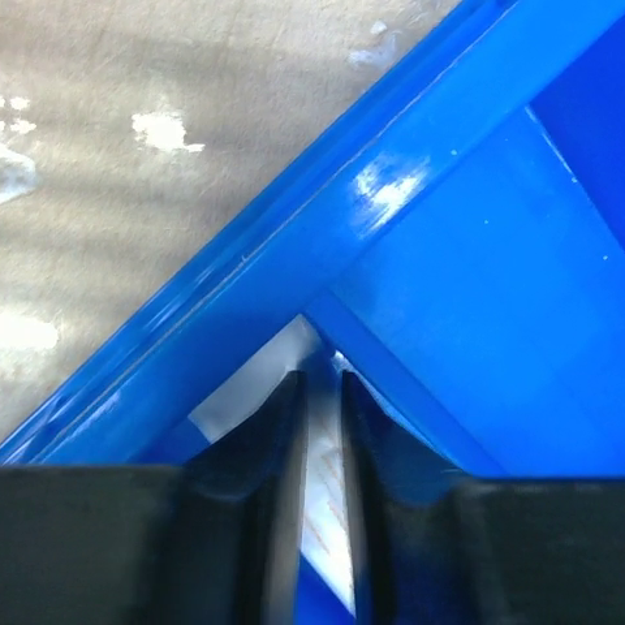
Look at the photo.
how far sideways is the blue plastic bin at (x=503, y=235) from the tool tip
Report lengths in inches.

2.2 right

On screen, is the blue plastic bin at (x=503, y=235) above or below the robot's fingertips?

above

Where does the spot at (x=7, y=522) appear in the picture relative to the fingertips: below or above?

below

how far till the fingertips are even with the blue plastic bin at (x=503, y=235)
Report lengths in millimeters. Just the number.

41

